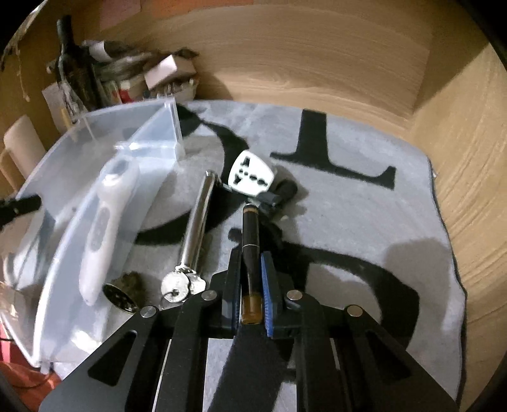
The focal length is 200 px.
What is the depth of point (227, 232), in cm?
16.7
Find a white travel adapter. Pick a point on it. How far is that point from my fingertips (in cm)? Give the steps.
Where the fingertips would meet: at (249, 263), depth ≈ 12.9 cm
White travel adapter: at (252, 173), depth ≈ 16.8 cm
Forward = object depth - fingertip depth = 16.8 - 12.9 = 3.9 cm
Right of the fingertips ≈ 0.3 cm
Down from the fingertips ≈ -6.8 cm
Straight-line distance = √(forward² + right² + down²) = √(3.9² + 0.3² + (-6.8)²) = 7.8 cm
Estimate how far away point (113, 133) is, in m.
0.21
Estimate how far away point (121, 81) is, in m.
0.24
